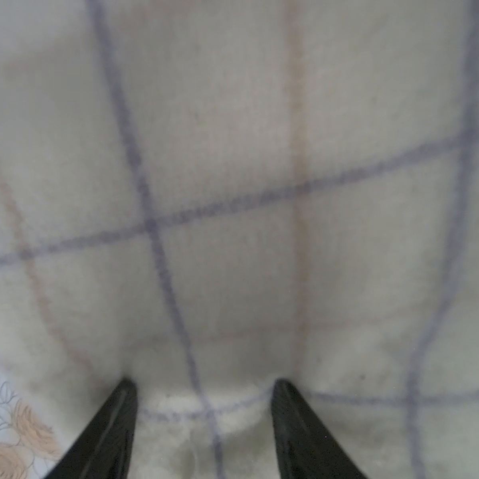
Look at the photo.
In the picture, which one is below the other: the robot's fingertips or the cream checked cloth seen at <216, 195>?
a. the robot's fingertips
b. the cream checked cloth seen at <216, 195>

a.

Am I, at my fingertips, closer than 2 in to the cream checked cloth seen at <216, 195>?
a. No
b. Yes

a.

